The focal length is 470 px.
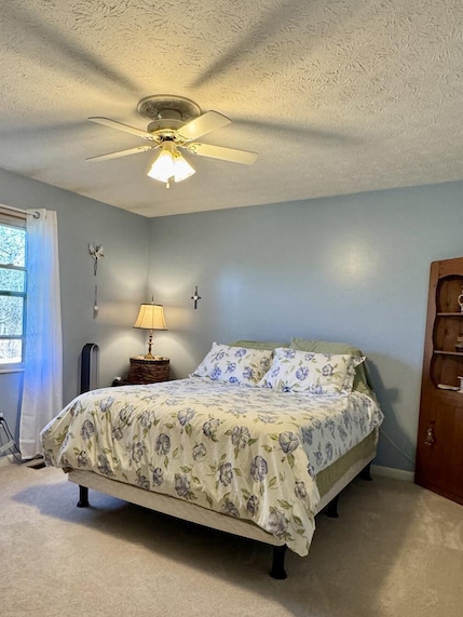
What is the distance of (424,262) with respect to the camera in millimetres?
3932

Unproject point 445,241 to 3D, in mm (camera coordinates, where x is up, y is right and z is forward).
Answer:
(516, 1673, 3861)

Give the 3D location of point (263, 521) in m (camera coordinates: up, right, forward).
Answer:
(-1.01, 0.15, 2.16)

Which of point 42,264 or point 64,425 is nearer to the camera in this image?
point 64,425

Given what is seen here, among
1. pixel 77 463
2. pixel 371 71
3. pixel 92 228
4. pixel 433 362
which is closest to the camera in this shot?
pixel 371 71

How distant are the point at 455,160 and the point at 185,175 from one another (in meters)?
1.93

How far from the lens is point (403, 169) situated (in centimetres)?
358

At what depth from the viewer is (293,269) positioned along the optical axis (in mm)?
4519

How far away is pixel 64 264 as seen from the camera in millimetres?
4275

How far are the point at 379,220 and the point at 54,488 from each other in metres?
3.38

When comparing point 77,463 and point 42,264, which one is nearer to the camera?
point 77,463

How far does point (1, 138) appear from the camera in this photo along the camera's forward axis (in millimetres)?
3104

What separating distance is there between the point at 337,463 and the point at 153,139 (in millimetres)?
2158

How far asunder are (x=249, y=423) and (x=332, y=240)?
2.41 m

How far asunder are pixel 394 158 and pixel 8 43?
2.47 metres

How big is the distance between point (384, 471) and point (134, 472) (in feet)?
7.64

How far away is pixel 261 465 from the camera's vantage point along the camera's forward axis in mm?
2254

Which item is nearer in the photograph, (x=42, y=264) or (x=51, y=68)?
(x=51, y=68)

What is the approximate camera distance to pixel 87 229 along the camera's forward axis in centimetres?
454

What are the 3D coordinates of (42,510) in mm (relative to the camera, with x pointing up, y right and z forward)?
(-1307, -1223, 2853)

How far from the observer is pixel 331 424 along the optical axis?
2.75 m

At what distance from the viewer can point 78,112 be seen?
2685 mm

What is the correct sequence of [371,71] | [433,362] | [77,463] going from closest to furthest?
[371,71] < [77,463] < [433,362]
